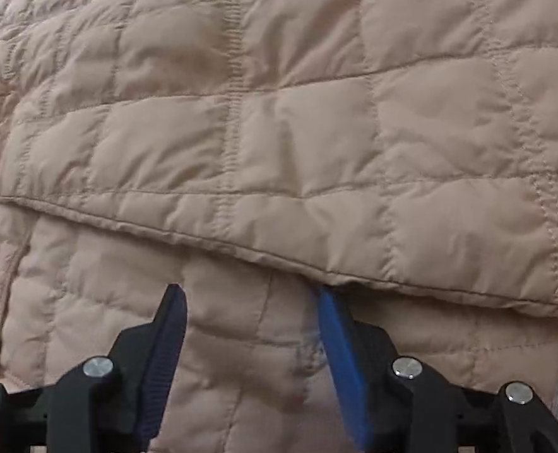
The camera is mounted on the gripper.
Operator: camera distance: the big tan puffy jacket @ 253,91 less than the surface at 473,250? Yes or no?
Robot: No
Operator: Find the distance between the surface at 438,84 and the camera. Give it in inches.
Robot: 4.9
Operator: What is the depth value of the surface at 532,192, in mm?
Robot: 102
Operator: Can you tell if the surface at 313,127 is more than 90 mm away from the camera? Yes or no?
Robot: Yes
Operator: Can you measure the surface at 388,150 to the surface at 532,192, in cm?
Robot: 5.1
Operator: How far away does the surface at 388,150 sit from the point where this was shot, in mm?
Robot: 125
